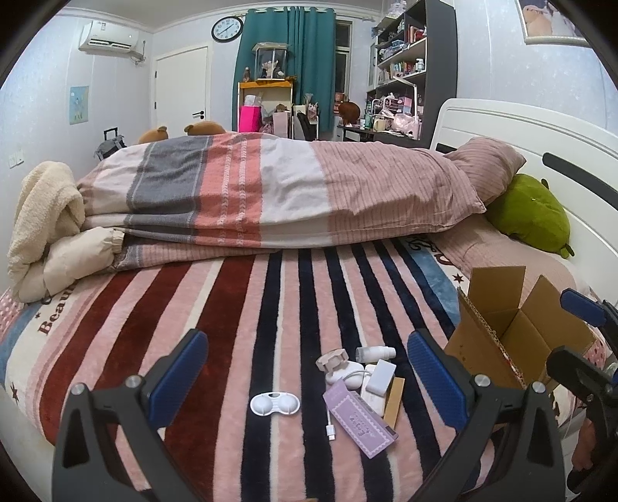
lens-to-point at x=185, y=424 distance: 217 millimeters
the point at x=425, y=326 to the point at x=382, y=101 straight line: 2201 millimeters
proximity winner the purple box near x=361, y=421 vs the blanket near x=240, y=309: The purple box
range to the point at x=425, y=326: 391 millimeters
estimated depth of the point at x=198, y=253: 514 millimeters
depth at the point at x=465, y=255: 530 millimeters
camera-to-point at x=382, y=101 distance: 1788 millimeters
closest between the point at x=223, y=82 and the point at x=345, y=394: The point at x=345, y=394
